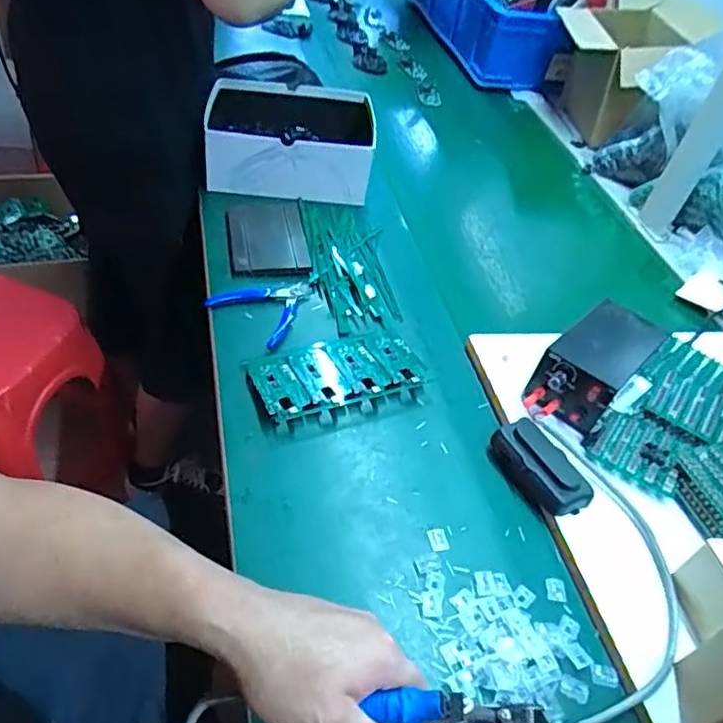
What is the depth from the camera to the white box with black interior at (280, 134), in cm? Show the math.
Edges: (204, 140), (376, 140)
Actual size across the view ≈ 26.8 cm
Size in pixels = 376 − 204 = 172 px
Focal length ≈ 620 px
Distance = focal length × actual size / size in pixels = 620 × 26.8 / 172 = 96.6 cm
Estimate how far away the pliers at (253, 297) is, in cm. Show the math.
Edges: (207, 298), (308, 298)
Actual size across the view ≈ 12.3 cm
Size in pixels = 308 − 207 = 101 px
Distance = focal length × actual size / size in pixels = 620 × 12.3 / 101 = 75.5 cm
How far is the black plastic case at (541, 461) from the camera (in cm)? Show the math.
Edges: (497, 429), (578, 512)
Actual size across the view ≈ 11.4 cm
Size in pixels = √((578 − 497)² + (512 − 429)²) = 116 px
Distance = focal length × actual size / size in pixels = 620 × 11.4 / 116 = 60.9 cm
